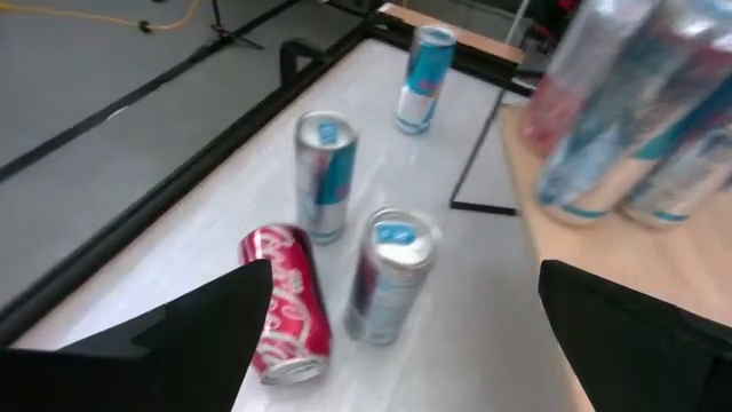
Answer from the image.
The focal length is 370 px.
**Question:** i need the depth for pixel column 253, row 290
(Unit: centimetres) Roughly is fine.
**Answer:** I'd estimate 9 cm.

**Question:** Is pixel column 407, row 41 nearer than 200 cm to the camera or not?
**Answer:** Yes.

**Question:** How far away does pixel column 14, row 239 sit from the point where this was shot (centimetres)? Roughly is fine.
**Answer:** Approximately 124 cm.

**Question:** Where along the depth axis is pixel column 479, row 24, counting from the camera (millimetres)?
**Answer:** 2651 mm.

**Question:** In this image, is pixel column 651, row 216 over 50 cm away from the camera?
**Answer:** No.

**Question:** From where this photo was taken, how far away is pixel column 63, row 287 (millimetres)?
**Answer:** Approximately 317 mm.

